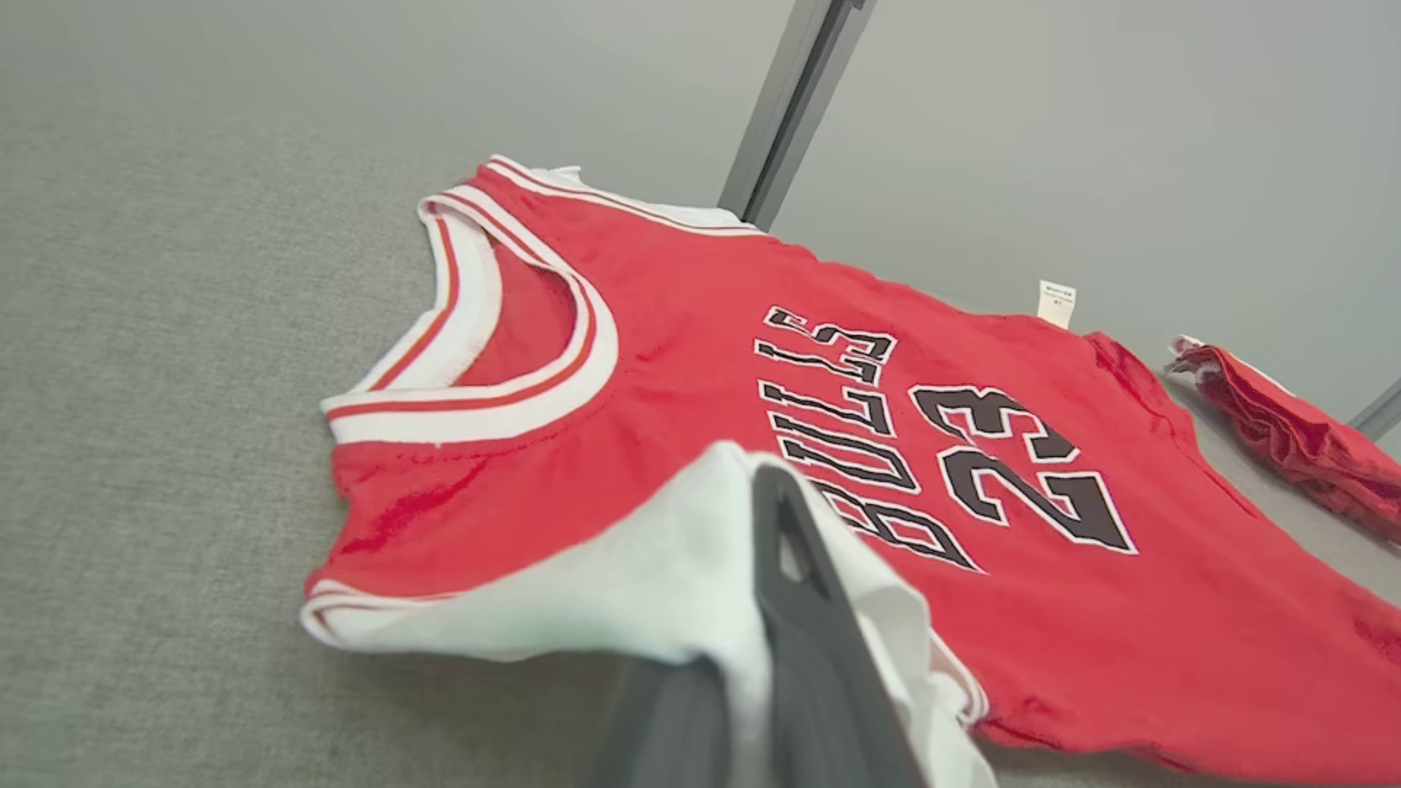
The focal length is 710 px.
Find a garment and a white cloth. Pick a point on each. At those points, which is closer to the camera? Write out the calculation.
Garment: at (1334, 465), depth ~ 44.5 cm
White cloth: at (682, 592), depth ~ 7.9 cm
Comparison: 7.9 < 44.5
Closer: white cloth
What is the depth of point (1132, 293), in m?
0.906
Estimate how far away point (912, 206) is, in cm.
77.6
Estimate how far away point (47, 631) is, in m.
0.141
